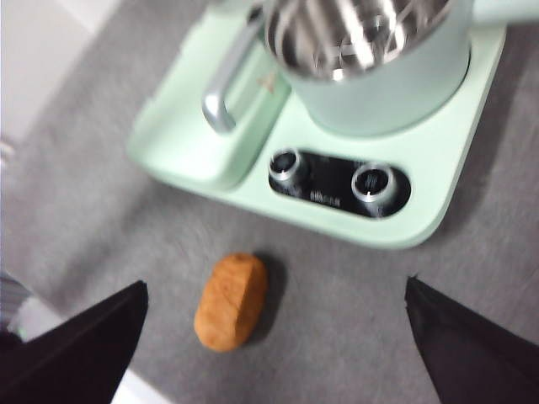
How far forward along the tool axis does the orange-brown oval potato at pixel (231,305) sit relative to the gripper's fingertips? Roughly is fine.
7 in
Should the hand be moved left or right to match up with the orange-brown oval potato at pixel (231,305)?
left
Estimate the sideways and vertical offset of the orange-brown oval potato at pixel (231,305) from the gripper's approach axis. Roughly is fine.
left by 2 in; down by 5 in
